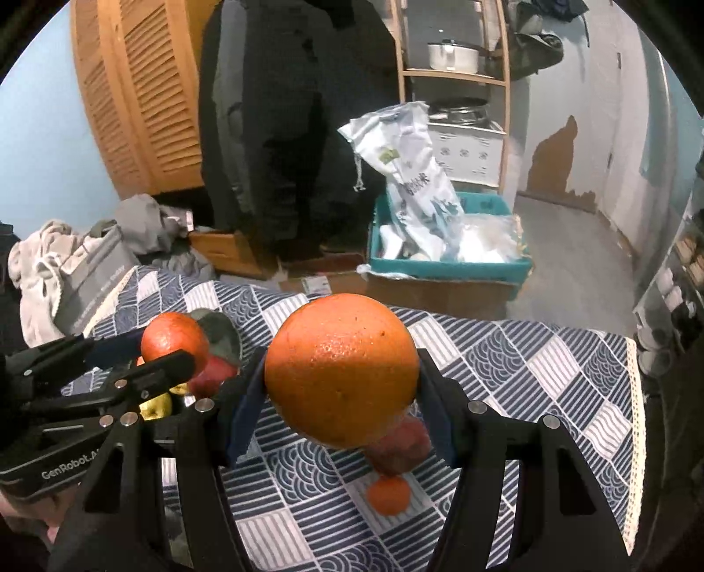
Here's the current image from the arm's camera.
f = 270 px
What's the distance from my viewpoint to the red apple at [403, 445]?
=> 9.2 in
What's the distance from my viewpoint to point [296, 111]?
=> 18.9 in
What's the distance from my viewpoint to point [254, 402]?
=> 3.4 in
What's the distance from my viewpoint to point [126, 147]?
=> 28.0 in
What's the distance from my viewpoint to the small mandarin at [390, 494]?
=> 8.3 in
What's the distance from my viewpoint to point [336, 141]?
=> 21.3 in
